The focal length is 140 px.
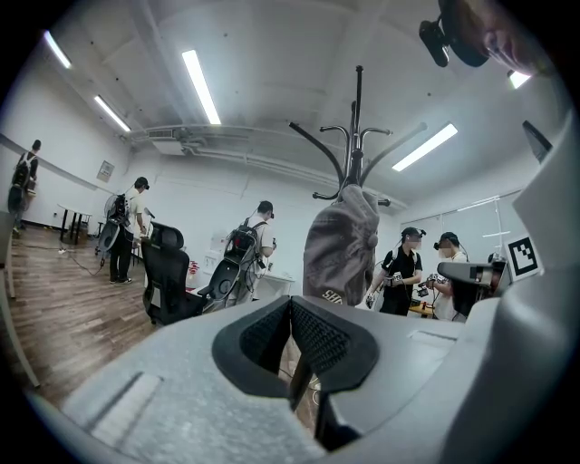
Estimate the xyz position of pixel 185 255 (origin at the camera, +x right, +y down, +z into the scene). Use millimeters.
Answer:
(-790, 195, 876)

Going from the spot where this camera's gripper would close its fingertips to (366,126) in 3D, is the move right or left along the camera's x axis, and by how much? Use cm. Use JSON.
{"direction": "right", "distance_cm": 160.2}

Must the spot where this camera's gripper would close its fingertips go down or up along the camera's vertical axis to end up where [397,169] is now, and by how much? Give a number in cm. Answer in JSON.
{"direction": "up", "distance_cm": 113.4}

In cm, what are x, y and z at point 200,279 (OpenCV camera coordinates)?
(-180.3, 101.6, 238.5)

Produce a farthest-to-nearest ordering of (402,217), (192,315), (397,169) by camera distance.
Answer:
(402,217)
(397,169)
(192,315)

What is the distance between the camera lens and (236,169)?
3100mm

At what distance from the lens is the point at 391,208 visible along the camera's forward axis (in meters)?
3.33

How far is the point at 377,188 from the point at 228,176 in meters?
3.80

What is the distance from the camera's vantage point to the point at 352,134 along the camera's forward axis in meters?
0.35

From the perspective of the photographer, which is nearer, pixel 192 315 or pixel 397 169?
pixel 192 315

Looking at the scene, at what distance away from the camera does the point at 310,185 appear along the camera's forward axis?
3.25m

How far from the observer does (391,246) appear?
10.149ft

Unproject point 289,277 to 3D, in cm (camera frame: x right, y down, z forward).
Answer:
(-1.3, 85.3, 232.7)

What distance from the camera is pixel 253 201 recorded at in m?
3.01

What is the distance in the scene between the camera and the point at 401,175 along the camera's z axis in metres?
2.74

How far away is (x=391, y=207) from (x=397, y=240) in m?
0.91

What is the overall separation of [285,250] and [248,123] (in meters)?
3.14

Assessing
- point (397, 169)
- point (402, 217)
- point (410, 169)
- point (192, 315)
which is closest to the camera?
point (192, 315)

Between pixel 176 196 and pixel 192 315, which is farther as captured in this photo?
pixel 176 196

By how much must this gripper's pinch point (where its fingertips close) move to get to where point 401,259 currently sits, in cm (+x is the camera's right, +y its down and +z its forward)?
(134.6, 31.6, 126.3)

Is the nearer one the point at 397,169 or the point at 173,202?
the point at 397,169

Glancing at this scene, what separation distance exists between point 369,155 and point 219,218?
397.8 centimetres

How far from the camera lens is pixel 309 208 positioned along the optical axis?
10.302ft

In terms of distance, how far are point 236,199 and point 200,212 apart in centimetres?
90.1

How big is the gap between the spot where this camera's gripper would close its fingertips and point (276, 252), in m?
2.81

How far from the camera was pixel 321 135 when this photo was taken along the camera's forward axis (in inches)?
113.22

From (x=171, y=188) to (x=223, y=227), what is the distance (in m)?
1.90
